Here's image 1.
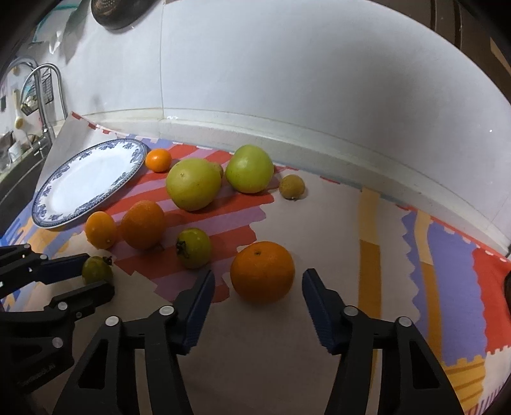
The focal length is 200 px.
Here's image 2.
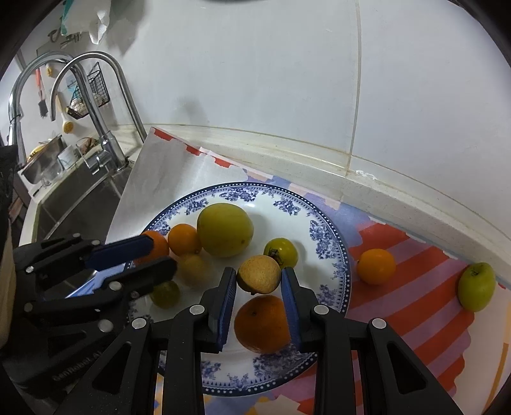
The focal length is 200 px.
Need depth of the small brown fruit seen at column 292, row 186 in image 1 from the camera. 0.198 m
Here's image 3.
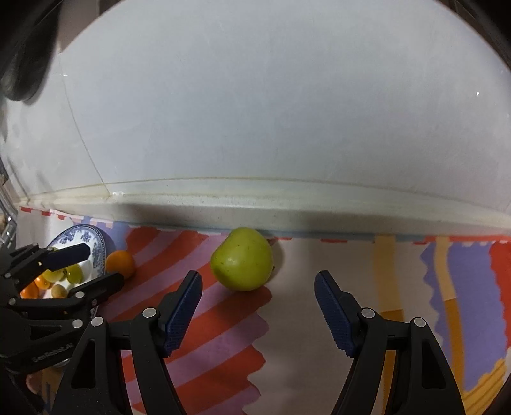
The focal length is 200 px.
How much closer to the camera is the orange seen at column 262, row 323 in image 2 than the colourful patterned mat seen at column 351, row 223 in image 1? 0.082 m
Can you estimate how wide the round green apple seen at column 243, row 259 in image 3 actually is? 0.045 m
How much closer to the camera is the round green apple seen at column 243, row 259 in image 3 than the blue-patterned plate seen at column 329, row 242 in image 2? 0.038 m
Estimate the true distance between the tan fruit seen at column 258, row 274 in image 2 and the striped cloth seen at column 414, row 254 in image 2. 0.163 m
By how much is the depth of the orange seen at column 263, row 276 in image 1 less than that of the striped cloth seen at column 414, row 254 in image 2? 0.039 m
